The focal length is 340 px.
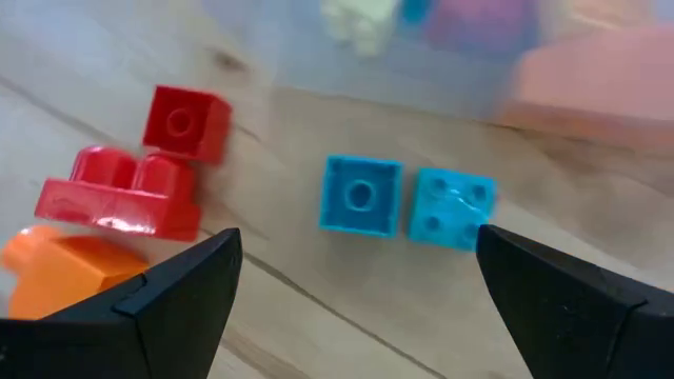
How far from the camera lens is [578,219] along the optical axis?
15.5 centimetres

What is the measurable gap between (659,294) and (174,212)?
0.161 metres

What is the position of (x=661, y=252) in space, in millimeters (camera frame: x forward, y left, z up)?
(149, -144, -27)

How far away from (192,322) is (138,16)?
193 millimetres

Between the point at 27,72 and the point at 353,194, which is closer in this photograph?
the point at 353,194

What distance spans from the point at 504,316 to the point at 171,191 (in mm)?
140

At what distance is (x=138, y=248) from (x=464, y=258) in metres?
0.165

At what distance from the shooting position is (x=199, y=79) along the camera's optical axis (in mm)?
186

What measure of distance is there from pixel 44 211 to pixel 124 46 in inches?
3.93

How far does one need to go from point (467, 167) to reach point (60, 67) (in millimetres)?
234

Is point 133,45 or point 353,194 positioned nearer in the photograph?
point 353,194

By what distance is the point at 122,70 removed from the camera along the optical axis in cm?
19.3

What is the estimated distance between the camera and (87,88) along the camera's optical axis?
0.194m

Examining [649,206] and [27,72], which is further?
[27,72]

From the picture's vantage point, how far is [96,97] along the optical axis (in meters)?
0.193

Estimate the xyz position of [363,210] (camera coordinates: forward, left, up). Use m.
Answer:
(0.147, -0.012, -0.009)

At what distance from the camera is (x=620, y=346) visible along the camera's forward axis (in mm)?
60

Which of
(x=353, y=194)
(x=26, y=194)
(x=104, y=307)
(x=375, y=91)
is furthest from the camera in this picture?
(x=26, y=194)

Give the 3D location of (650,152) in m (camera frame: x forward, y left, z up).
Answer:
(0.154, -0.143, 0.017)

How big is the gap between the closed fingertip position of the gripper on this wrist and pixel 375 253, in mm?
58

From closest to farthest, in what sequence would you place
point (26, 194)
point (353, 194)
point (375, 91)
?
point (353, 194) < point (375, 91) < point (26, 194)

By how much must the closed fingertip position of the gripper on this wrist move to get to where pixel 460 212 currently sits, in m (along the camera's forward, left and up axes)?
(0.032, -0.041, 0.009)

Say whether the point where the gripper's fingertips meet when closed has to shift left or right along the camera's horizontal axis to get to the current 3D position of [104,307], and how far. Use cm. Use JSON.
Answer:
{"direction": "left", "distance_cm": 5.1}

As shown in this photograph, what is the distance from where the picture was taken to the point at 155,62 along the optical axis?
0.190m

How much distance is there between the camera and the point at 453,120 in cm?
16.6

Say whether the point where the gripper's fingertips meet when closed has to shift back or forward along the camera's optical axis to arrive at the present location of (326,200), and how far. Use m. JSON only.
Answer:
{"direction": "forward", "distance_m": 0.039}

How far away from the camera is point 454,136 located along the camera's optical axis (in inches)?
6.52
